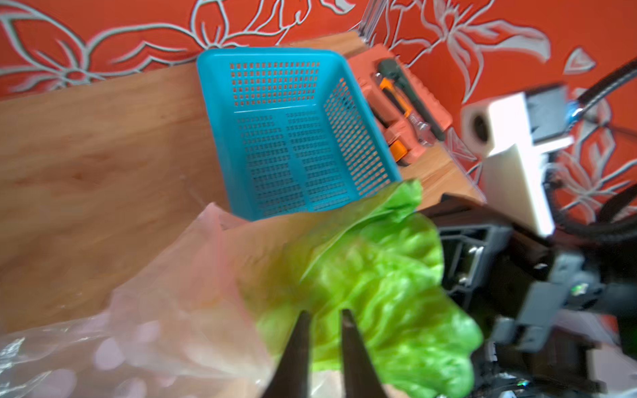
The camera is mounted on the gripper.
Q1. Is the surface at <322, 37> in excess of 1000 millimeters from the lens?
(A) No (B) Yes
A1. (A)

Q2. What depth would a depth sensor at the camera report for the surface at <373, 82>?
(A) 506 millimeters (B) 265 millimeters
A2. (A)

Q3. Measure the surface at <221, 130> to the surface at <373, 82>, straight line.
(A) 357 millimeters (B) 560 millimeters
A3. (A)

